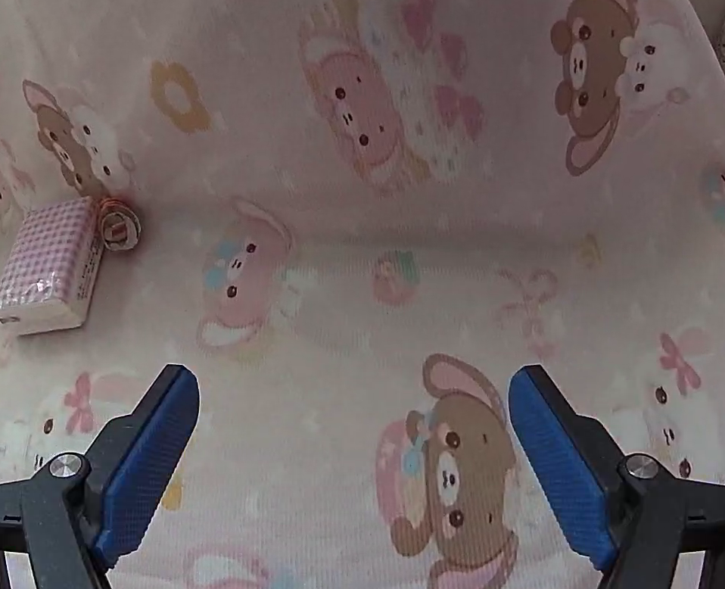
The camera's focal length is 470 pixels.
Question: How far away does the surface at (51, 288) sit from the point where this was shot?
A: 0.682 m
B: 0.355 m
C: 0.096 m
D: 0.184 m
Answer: D

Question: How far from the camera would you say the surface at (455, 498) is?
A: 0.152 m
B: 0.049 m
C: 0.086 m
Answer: A

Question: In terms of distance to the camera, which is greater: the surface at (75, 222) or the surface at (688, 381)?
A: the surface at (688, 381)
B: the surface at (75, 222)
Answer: B

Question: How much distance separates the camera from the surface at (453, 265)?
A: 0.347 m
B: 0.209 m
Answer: B

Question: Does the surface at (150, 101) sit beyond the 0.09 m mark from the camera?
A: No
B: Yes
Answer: B

